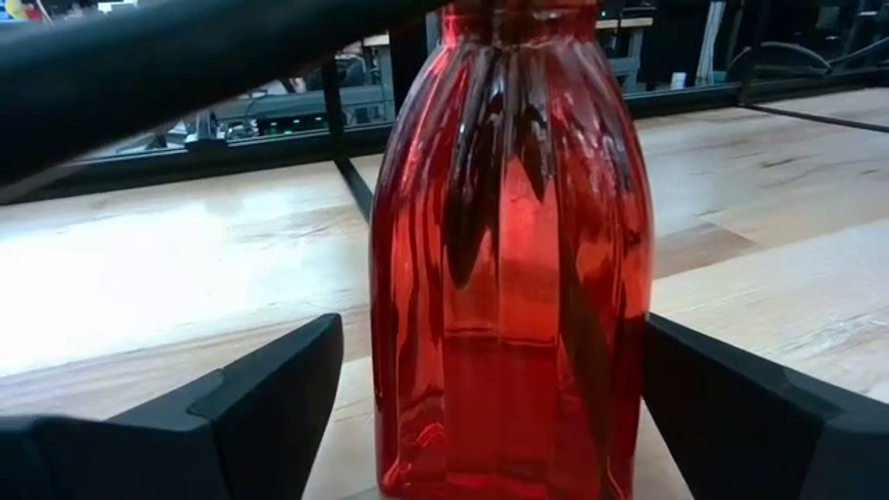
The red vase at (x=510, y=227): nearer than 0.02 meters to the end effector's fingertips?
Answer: no
